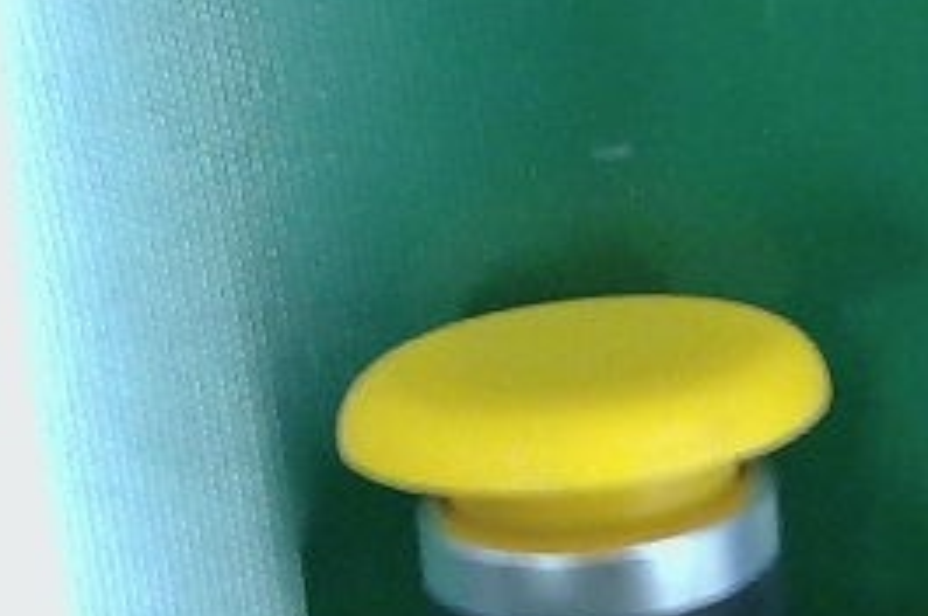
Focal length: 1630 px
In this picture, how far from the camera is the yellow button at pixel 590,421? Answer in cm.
Depth: 12.8 cm.
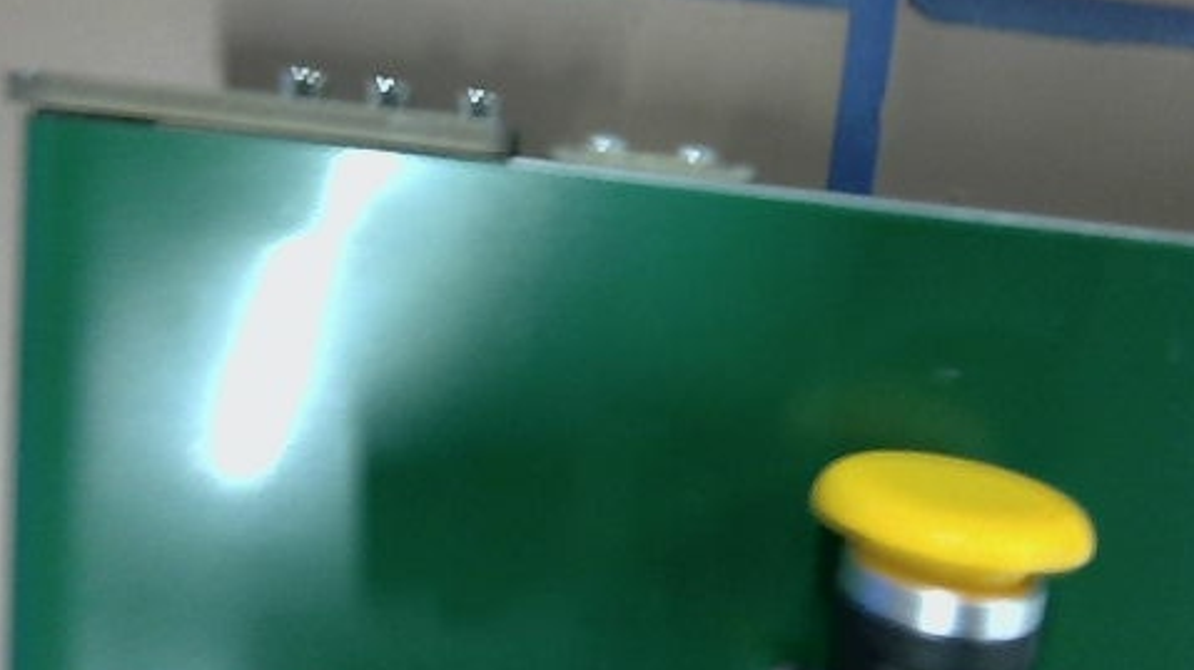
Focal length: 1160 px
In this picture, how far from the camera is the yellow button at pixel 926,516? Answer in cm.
Depth: 17.9 cm.
